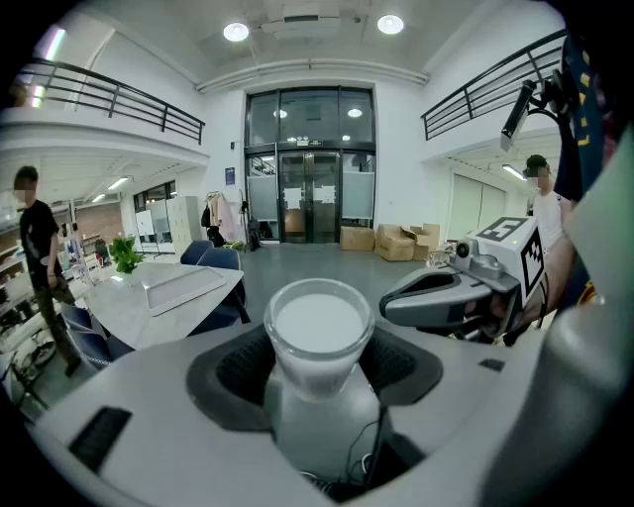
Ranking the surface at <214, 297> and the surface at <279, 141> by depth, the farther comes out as the surface at <279, 141>.
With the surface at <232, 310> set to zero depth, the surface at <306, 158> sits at two hundred sixty centimetres.
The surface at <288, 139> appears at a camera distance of three hundred thirty-seven centimetres.
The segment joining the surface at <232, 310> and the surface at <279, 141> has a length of four hundred thirteen centimetres.
